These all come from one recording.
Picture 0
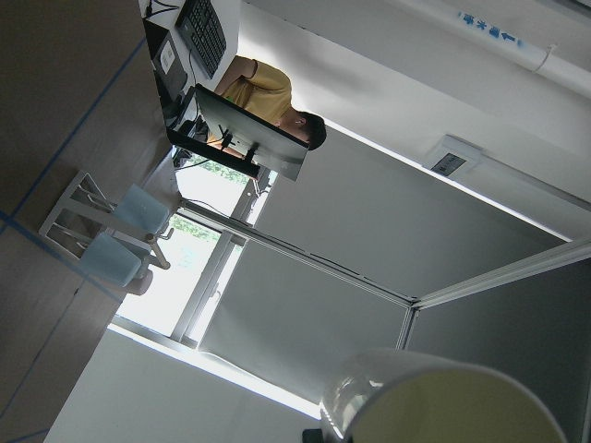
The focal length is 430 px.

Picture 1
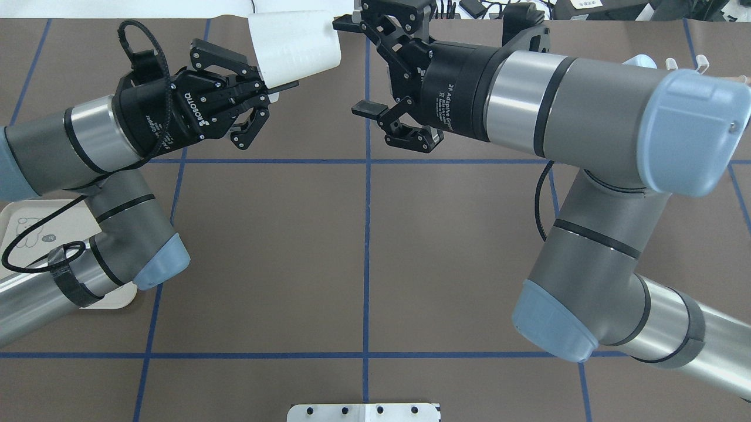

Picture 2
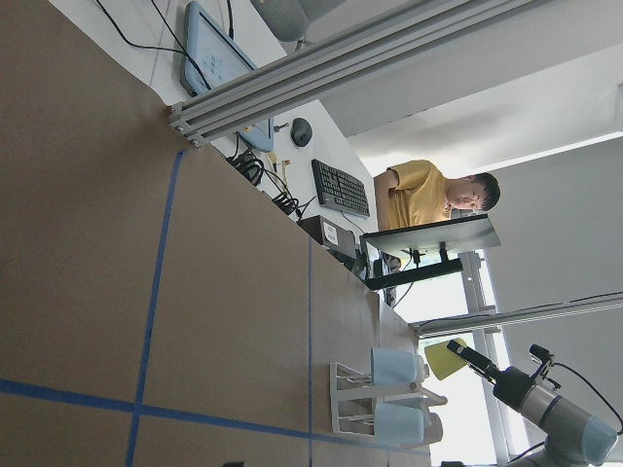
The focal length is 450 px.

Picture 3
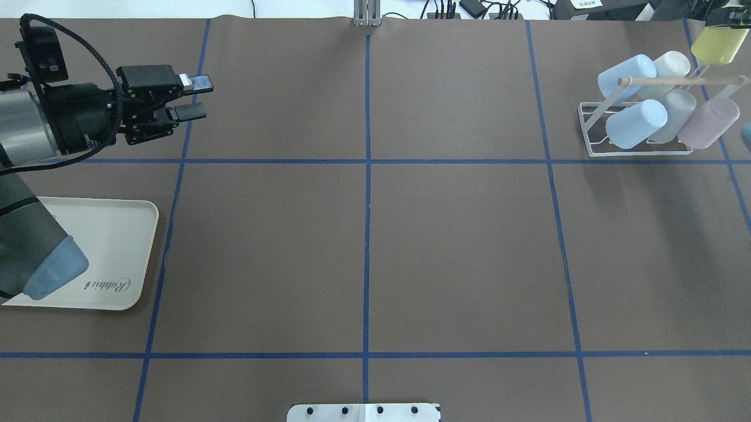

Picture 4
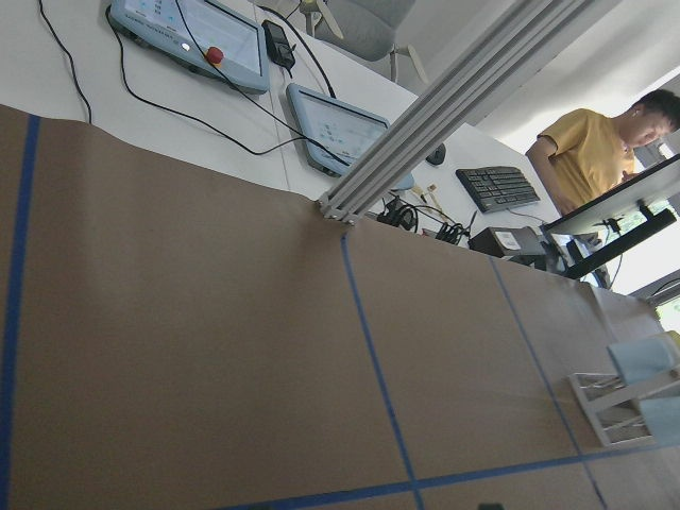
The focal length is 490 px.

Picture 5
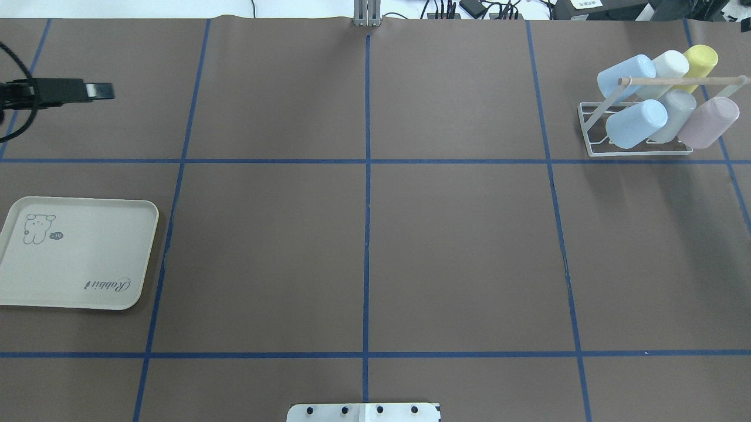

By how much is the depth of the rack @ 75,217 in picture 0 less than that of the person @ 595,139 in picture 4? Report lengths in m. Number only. 1.37
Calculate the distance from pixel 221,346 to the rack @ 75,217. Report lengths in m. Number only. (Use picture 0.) 1.87
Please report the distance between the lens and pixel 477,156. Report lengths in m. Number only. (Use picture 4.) 1.57
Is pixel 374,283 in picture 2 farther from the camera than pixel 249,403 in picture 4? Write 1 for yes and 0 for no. 1
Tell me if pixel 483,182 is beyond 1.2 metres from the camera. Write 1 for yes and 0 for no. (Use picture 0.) 1
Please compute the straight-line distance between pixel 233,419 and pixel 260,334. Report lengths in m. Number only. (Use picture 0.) 0.48
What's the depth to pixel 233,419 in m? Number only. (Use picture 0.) 2.37
